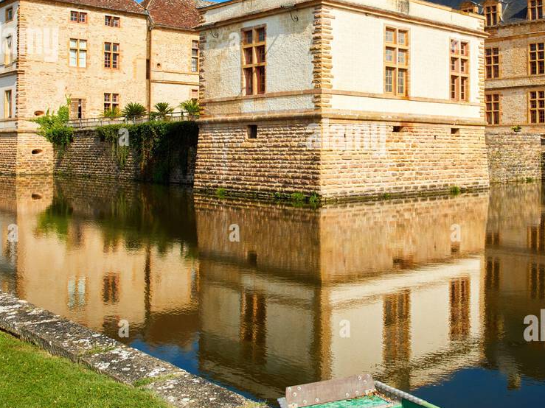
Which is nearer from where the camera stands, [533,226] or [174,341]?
[174,341]

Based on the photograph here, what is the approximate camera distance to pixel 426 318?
7882mm

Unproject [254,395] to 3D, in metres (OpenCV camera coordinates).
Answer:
(-0.14, 1.64, 5.66)

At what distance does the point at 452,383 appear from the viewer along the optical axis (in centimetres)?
577

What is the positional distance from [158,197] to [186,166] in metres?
4.80

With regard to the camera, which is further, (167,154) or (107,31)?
(107,31)

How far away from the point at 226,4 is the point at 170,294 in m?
16.2

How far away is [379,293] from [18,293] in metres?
5.06

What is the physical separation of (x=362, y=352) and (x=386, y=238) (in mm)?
7274

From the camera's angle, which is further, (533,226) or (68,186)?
(68,186)

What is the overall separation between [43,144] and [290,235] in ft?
88.3

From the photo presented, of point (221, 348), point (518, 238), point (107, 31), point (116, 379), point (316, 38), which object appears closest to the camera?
point (116, 379)

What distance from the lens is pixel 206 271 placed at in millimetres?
11014

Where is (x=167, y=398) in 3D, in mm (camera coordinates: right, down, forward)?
(-760, 1437, 4961)

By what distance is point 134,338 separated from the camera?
24.6ft

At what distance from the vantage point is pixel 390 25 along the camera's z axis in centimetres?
2135

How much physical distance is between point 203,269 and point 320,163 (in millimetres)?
8916

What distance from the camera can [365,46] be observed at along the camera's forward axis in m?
20.7

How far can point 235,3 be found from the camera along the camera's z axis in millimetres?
22833

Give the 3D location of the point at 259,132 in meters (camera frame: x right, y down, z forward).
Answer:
(-0.40, -2.43, 21.80)

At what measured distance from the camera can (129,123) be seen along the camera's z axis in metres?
32.1

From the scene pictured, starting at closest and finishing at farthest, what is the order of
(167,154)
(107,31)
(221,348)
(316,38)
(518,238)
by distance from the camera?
(221,348)
(518,238)
(316,38)
(167,154)
(107,31)

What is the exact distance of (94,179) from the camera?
112ft
